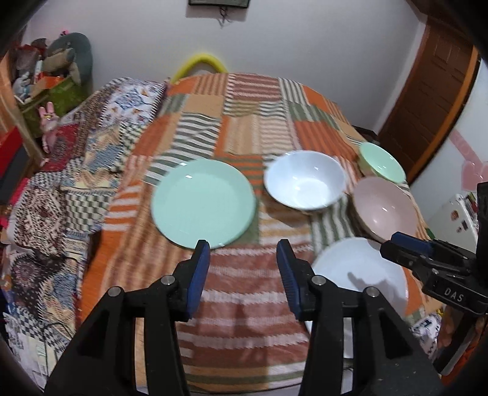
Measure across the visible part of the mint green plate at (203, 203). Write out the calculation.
Physical span ~ 18.7 cm
Edges: (150, 202), (256, 204)
Span in the image = sqrt((256 - 150)**2 + (204 - 202)**2) = 106 px
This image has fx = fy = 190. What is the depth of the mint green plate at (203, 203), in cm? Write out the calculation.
Depth = focal length * physical span / span in the image = 190 * 18.7 / 106 = 33.5 cm
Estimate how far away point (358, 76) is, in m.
1.312
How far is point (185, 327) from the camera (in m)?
0.195
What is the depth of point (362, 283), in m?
0.232
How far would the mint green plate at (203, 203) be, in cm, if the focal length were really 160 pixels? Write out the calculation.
Depth = focal length * physical span / span in the image = 160 * 18.7 / 106 = 28.2 cm
